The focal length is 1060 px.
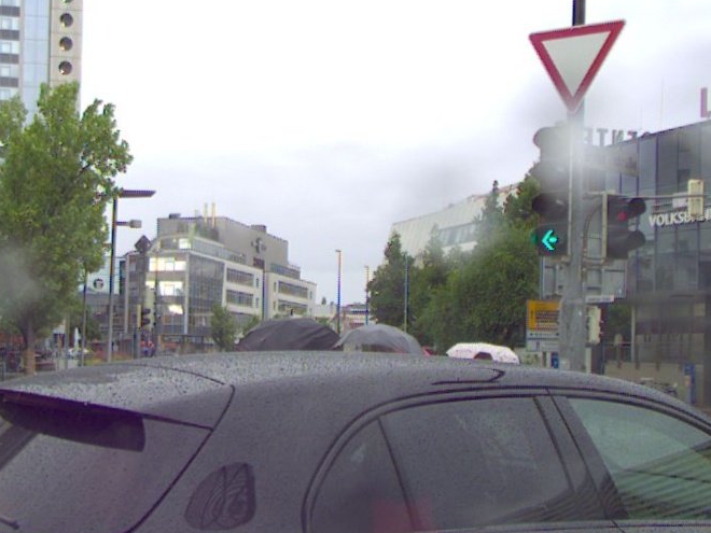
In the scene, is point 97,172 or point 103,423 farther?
point 97,172

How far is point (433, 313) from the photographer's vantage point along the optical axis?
70885 millimetres

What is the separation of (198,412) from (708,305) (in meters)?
52.0

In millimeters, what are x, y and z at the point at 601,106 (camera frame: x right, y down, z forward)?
(2038, -1297, 9619)

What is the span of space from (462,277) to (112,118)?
141ft

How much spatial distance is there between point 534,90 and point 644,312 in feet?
188

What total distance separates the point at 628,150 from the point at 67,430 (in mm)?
8546

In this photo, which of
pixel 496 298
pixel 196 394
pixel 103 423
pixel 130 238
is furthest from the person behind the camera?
pixel 496 298

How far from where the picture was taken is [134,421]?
2.25 metres

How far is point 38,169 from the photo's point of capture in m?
29.7

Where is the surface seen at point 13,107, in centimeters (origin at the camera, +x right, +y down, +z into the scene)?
(-1038, -466, 3128)

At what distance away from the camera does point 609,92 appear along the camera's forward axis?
9666mm

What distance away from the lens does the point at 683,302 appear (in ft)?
186

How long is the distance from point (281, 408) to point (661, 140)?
7.67m

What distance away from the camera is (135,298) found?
2807cm

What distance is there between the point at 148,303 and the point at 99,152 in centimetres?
475

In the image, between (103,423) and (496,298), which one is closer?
(103,423)

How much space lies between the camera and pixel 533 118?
975cm

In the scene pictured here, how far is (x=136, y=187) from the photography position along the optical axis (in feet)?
104

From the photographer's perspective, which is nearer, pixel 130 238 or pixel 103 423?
pixel 103 423

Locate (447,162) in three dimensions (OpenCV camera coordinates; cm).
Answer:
(78, -89, 987)

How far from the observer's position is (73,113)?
29704 millimetres

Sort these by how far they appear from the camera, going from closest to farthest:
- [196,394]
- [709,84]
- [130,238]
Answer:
[196,394]
[709,84]
[130,238]
